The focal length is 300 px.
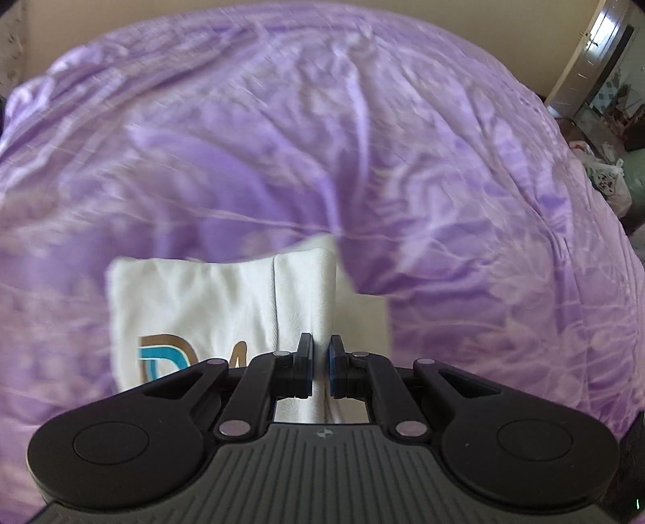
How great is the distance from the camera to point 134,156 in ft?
1.109

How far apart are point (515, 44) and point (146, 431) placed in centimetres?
249.1

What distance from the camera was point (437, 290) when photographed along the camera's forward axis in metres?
0.310

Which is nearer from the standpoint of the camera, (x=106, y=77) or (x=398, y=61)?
(x=106, y=77)

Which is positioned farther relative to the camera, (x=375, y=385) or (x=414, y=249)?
(x=414, y=249)

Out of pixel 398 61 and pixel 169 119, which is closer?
pixel 169 119

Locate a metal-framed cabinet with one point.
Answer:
[600,68]

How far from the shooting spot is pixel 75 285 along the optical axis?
259 millimetres

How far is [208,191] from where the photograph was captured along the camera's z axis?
1.113 feet

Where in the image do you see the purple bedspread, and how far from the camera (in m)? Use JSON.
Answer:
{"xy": [403, 161], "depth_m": 0.393}

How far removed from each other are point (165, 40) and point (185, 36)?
5.3 centimetres

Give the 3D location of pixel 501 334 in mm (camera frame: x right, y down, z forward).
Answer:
(182, 67, 266)

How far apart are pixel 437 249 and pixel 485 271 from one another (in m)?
0.062

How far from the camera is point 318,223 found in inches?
13.40

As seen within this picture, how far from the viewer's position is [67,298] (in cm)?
25.1

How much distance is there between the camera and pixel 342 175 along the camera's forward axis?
0.363m

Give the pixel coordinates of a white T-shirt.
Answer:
(210, 306)

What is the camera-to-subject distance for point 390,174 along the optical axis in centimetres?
38.3

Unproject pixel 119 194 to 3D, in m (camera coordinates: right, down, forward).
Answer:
(-0.258, -0.095, 0.310)

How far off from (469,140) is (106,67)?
30.37 inches
